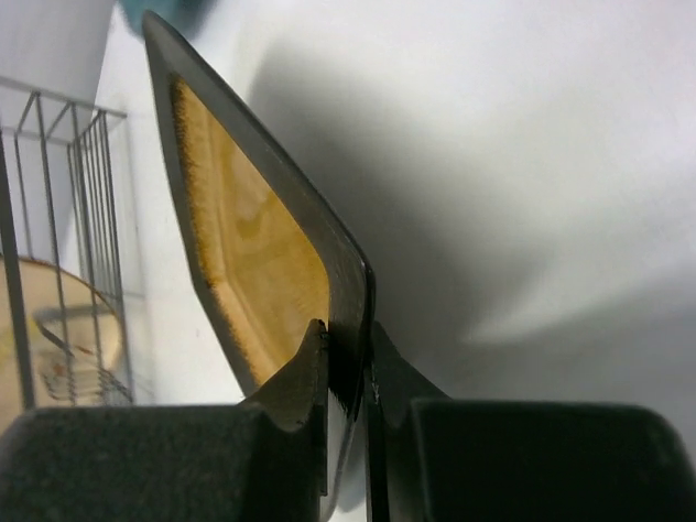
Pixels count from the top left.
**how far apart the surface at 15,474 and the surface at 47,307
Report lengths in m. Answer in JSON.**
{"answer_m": 0.564}

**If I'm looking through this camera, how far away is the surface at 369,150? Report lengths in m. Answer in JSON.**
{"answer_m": 0.189}

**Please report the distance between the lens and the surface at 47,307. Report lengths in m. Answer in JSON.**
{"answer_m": 0.494}

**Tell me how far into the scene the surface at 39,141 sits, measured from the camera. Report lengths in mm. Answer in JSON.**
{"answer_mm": 662}

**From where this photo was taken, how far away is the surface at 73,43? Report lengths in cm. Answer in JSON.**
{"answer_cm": 53.9}

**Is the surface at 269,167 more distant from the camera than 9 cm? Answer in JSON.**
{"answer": true}

